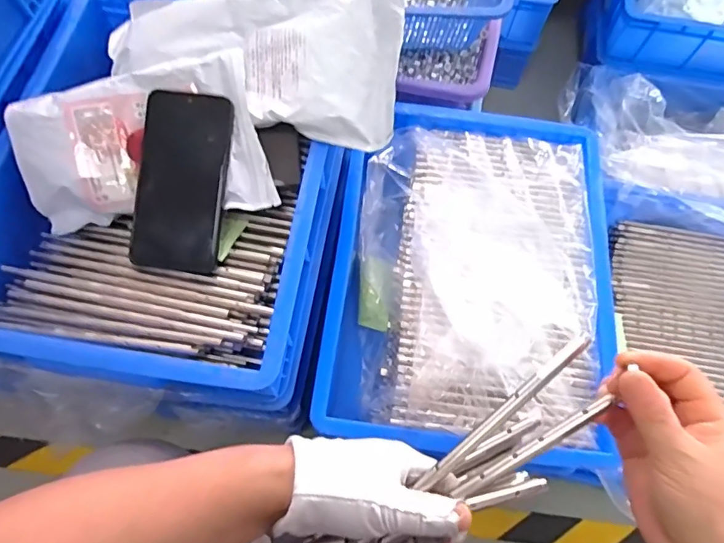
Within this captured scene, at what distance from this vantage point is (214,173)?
446 mm

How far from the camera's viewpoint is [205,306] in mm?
435

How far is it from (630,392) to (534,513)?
1.827 ft

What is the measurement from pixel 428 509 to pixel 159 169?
0.355 m

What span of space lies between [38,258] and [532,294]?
485 millimetres

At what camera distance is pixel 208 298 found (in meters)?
0.437

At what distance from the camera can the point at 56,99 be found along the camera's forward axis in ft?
1.418

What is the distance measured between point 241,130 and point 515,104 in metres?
0.810

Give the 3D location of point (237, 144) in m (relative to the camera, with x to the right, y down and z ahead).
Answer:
(-0.115, -0.117, 0.453)

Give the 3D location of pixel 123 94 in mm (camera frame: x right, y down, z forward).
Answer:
(-215, -160, 442)

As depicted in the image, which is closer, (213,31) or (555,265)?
(213,31)

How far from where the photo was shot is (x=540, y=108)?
1.075m

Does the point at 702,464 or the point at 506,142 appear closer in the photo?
the point at 702,464

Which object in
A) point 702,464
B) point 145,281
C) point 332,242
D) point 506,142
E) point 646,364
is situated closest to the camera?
point 702,464

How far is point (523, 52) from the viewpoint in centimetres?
94.2

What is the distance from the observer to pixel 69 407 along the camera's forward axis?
1.675 feet

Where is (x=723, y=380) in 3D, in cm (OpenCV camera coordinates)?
(49.1, 14.8, 66.5)

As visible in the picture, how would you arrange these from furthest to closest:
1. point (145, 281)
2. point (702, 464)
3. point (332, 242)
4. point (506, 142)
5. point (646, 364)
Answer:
point (506, 142)
point (332, 242)
point (145, 281)
point (646, 364)
point (702, 464)

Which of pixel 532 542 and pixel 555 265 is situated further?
pixel 532 542

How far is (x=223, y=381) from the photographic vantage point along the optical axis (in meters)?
0.371

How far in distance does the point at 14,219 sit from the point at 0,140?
71mm

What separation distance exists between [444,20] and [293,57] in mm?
338

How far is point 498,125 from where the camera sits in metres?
0.636
